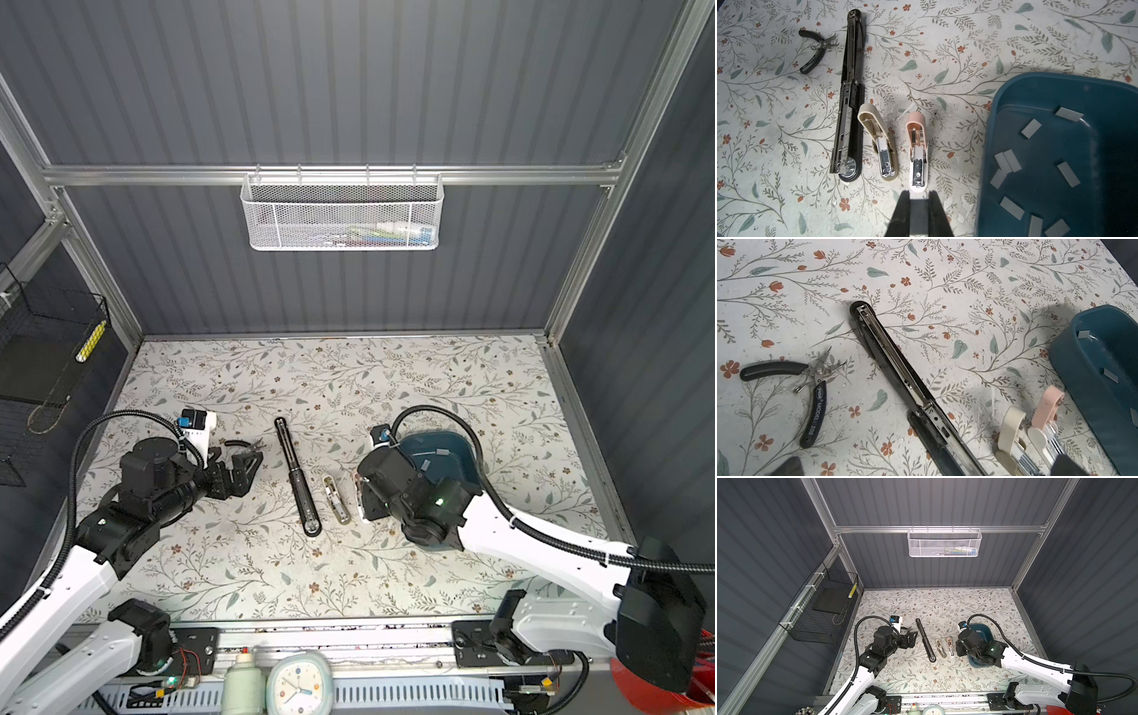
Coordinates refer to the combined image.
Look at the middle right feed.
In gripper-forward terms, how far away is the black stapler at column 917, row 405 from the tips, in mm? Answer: 143 millimeters
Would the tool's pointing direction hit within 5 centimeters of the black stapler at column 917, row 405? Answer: No
